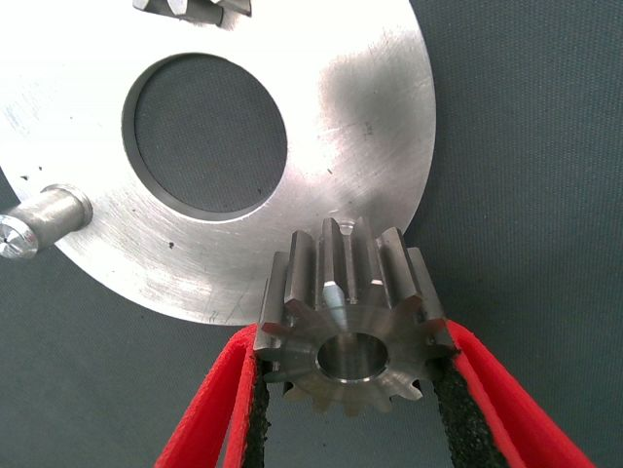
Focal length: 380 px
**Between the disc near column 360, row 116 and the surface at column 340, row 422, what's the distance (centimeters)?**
It comes to 13.5 cm.

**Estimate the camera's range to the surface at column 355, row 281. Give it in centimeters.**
Looks like 7.6 cm.

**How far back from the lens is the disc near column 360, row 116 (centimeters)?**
Looks like 10.5 cm.

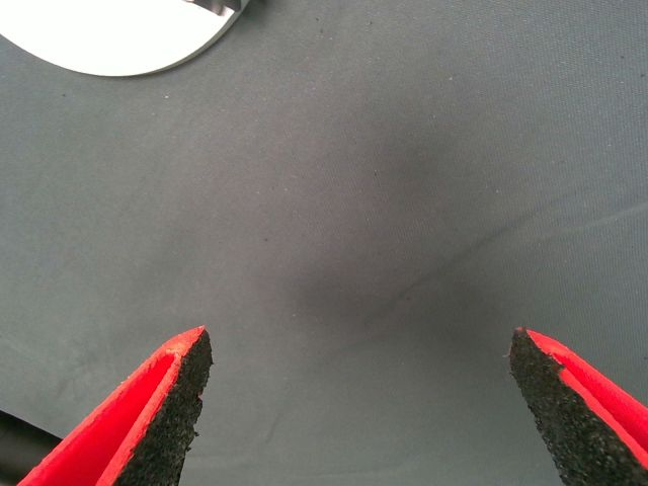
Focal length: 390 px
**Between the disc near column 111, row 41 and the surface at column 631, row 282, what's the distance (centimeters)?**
It comes to 24.5 cm.

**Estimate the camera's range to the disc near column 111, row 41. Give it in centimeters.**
Looks like 14.5 cm.

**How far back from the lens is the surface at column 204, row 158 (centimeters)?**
Looks like 16.8 cm.

